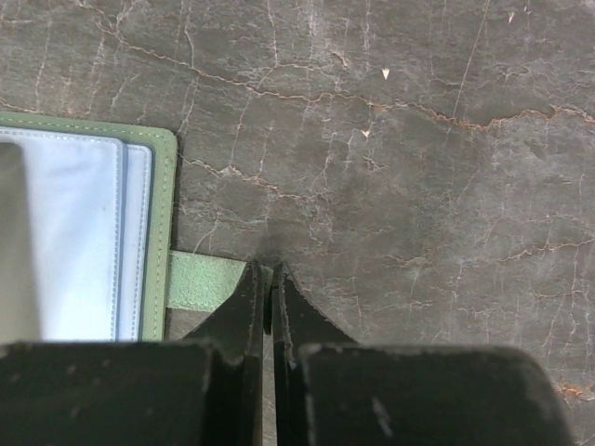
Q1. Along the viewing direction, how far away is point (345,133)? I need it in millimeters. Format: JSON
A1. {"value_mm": 156}

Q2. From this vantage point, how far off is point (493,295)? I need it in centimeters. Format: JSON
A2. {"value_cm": 18.1}

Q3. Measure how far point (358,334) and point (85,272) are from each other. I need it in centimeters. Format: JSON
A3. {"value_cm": 10.9}

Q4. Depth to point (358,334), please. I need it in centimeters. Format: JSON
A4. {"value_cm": 16.9}

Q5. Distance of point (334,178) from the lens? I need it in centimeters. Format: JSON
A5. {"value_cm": 15.8}

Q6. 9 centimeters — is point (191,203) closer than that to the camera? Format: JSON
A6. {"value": false}

